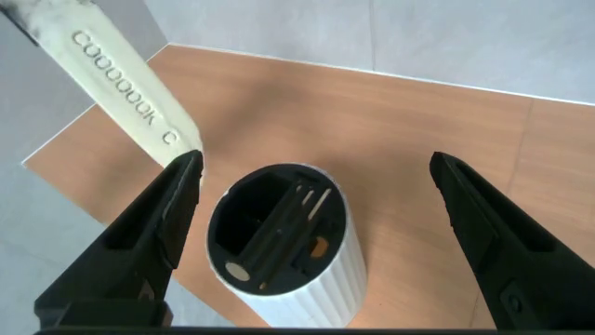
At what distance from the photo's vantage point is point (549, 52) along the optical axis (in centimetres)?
52.1

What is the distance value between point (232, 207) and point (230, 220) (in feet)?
0.04

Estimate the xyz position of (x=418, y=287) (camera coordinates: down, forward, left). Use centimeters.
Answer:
(17.4, 43.9, -17.9)

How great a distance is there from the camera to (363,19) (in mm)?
654

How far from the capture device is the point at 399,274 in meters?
0.46

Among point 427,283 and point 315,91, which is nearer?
point 427,283

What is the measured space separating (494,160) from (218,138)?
597 mm

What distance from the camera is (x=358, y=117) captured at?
27.23 inches

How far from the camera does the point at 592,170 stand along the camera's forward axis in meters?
0.48

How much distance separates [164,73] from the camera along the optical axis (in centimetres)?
102.3

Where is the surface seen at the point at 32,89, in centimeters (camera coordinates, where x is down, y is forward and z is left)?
(-21.5, 84.1, 73.2)

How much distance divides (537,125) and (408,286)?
39.7 centimetres

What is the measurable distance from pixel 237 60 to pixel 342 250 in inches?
32.07

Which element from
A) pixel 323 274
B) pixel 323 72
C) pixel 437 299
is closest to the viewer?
pixel 323 274

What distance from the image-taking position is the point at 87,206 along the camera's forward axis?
0.74 metres

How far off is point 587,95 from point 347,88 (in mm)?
457

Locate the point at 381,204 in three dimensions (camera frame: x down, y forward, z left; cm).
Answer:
(6.5, 53.6, -15.2)

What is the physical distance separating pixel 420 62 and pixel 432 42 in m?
0.06

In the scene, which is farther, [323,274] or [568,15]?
[568,15]

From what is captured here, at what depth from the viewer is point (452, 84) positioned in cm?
66.2

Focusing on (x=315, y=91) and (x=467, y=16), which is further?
(x=315, y=91)

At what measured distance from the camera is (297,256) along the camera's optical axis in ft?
0.95

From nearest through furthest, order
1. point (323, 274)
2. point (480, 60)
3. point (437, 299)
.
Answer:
point (323, 274) → point (437, 299) → point (480, 60)
